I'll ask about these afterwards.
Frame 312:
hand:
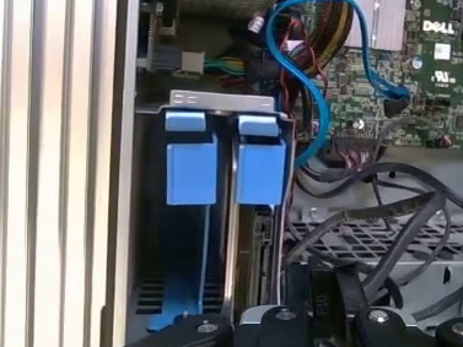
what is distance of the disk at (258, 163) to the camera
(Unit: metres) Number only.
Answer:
0.211
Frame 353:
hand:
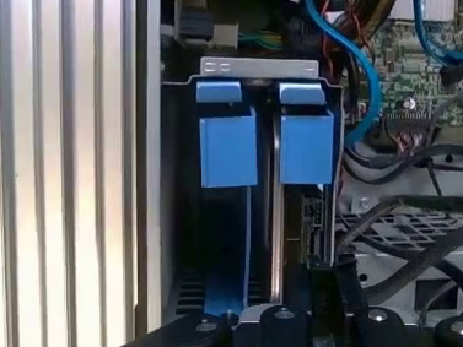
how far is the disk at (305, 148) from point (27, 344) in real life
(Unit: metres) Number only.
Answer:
0.258
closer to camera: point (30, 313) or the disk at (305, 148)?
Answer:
disk at (305, 148)
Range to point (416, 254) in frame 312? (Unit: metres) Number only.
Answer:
0.302
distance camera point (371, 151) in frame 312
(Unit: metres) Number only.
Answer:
0.357
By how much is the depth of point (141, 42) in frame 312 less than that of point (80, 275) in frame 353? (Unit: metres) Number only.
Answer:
0.131
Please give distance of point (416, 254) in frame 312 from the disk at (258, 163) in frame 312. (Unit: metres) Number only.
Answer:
0.150
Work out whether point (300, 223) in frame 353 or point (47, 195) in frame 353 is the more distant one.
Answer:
point (47, 195) in frame 353
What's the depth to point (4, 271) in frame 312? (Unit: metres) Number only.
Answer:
0.354
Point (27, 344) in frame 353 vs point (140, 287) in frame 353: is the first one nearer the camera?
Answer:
no
